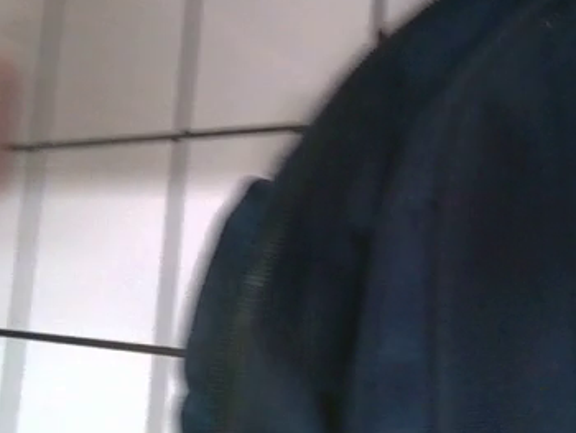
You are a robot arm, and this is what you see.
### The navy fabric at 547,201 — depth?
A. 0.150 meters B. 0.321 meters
A

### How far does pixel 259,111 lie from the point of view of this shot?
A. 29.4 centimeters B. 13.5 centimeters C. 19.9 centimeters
A

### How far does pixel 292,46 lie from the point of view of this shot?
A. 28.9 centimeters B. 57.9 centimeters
A

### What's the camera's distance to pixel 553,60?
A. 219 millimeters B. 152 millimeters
B

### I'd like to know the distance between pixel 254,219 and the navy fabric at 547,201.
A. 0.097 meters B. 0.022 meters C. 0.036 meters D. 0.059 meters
A

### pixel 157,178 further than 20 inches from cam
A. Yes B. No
B

